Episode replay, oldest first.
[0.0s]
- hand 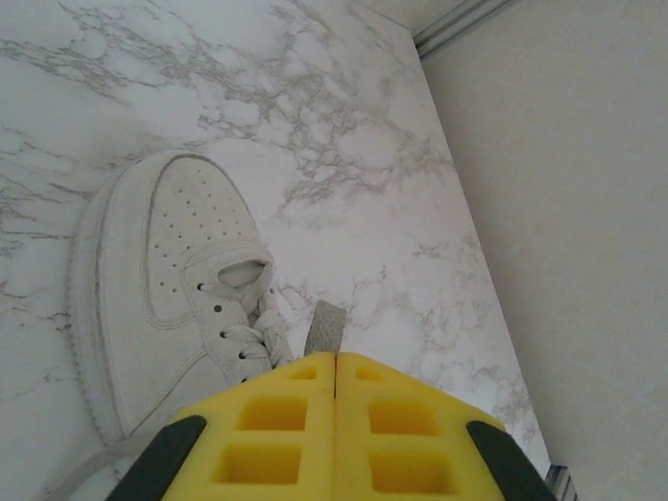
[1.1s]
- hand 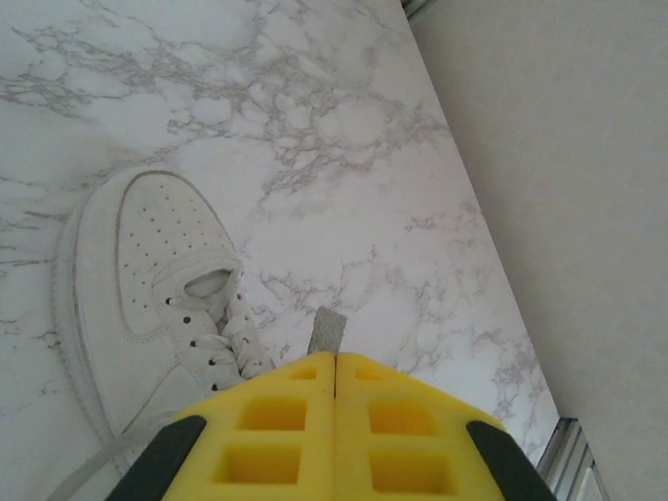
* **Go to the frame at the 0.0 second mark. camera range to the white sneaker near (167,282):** 0.200 meters
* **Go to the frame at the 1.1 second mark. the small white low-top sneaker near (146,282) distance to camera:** 0.216 meters
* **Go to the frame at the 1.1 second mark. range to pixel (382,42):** 0.549 meters
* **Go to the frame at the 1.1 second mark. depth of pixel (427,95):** 0.597 meters
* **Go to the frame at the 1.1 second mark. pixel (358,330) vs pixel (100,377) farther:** pixel (358,330)
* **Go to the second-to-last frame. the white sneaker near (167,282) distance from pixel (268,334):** 0.056 meters
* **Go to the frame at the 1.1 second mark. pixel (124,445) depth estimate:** 0.206 meters
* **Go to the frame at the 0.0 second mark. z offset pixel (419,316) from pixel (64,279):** 0.236 meters
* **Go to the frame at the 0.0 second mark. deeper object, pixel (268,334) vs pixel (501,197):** pixel (501,197)
